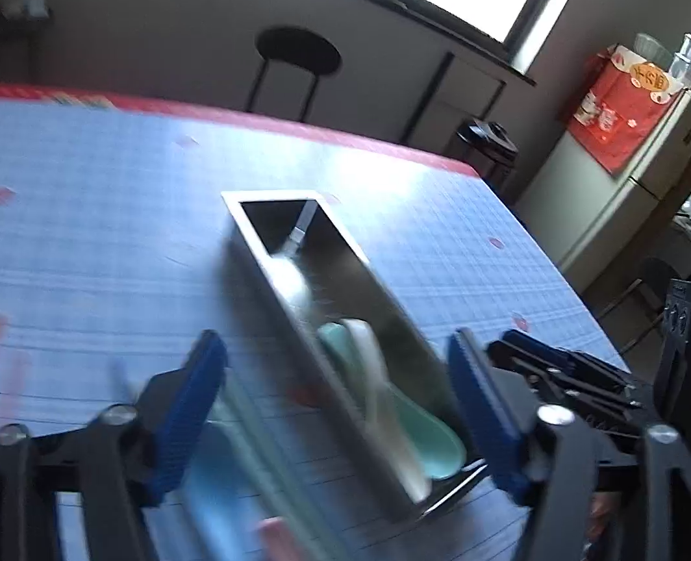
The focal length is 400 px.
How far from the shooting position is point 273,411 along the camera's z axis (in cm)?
25.3

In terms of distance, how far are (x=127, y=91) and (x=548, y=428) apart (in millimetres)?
1297

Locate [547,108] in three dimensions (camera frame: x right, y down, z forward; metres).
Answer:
(1.014, -0.829, 1.673)

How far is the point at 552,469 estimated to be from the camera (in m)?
0.066

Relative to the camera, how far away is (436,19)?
50.22 inches

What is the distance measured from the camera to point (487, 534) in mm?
241

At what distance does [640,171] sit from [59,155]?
190.5cm

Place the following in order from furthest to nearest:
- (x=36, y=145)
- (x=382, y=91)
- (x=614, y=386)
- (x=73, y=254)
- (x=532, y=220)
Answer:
(x=532, y=220), (x=382, y=91), (x=36, y=145), (x=73, y=254), (x=614, y=386)

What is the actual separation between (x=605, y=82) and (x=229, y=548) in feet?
6.792

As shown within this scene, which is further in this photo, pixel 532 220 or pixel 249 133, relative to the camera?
pixel 532 220

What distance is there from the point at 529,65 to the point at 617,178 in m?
0.644

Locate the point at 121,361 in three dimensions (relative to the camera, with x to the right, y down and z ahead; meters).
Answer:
(-0.142, 0.056, 0.224)

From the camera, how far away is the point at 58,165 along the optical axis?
30.1cm

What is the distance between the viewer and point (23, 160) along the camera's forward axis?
281mm

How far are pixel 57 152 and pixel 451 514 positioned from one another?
470 millimetres

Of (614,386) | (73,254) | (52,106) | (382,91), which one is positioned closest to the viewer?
(614,386)

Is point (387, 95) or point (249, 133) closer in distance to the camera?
point (249, 133)

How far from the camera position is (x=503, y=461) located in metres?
0.079

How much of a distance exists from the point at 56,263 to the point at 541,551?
317 millimetres

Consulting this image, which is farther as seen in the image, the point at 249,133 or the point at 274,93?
the point at 274,93

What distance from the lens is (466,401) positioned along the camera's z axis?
0.105 metres

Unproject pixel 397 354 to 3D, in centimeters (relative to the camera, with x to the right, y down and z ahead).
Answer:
(4.1, 5.9, 31.6)

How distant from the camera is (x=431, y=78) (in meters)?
1.372
